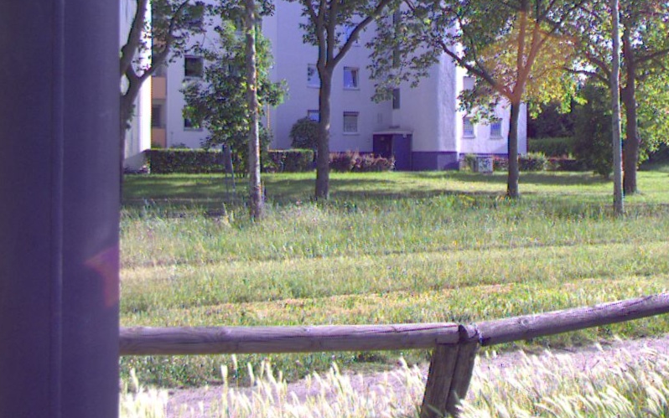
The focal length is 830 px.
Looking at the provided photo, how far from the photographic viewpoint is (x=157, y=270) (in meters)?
8.69

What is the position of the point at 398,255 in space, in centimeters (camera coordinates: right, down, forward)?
(87, 58, 1112)

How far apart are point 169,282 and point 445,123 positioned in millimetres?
44730

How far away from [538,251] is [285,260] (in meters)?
3.15

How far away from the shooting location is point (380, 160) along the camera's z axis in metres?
48.0

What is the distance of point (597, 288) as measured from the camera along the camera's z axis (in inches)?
286

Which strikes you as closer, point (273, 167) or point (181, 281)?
point (181, 281)

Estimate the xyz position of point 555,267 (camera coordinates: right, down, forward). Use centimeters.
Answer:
(262, 67, 974)

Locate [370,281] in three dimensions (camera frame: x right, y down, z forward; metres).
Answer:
(0.39, 0.74, 8.81)

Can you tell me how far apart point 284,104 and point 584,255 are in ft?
133

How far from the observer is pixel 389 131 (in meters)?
51.9

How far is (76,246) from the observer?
10949 millimetres

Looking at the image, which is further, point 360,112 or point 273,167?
point 360,112

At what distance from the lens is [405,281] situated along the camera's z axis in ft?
29.1

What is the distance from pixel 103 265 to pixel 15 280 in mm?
1995

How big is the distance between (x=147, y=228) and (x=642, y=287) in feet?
22.2

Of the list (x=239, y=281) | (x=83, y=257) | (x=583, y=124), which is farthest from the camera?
(x=583, y=124)

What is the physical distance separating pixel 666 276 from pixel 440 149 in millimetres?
43078

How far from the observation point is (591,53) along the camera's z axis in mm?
35852

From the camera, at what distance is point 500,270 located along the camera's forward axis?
936cm

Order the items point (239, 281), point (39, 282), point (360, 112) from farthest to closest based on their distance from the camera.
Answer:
point (360, 112) → point (239, 281) → point (39, 282)

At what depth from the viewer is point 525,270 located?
948 cm

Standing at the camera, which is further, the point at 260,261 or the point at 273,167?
the point at 273,167
